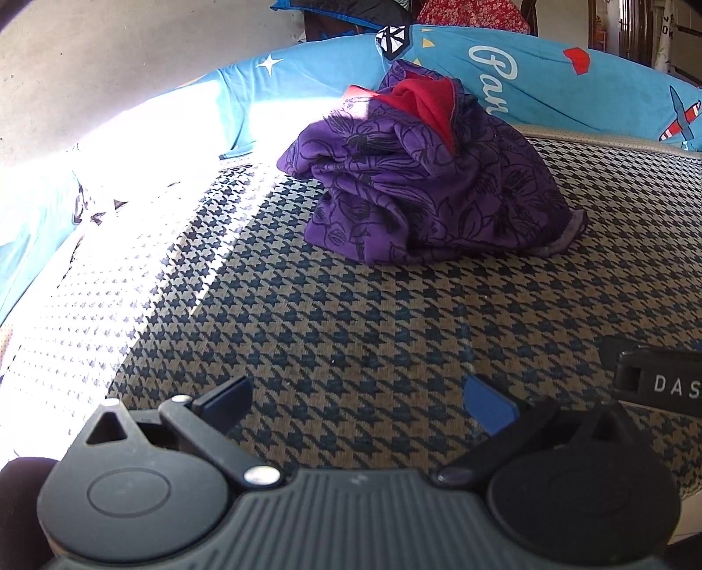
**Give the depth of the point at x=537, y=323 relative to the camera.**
21 centimeters

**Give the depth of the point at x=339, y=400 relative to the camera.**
20 centimeters

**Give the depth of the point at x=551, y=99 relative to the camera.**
45 centimeters

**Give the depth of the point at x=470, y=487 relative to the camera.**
6 centimeters

